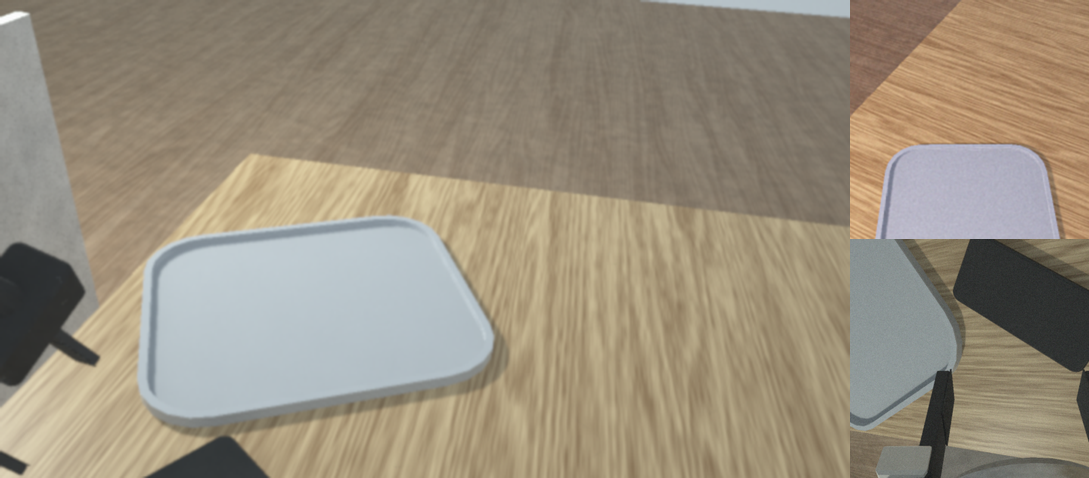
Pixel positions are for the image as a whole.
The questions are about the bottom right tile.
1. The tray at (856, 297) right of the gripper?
nope
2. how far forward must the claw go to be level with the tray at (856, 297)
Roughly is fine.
about 24 cm
